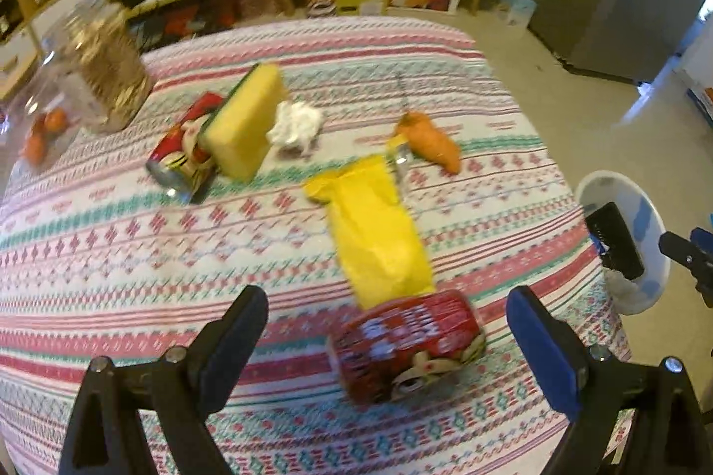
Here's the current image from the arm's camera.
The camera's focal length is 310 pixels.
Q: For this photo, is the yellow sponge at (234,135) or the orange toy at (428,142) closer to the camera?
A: The yellow sponge.
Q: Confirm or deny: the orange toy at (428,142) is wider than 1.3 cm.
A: Yes.
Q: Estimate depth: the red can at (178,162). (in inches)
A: 7.3 in.
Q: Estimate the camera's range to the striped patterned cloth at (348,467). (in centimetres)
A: 14.4 cm.
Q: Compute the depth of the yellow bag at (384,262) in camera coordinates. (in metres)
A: 0.198 m.
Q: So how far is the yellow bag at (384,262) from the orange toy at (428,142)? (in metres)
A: 0.111 m.
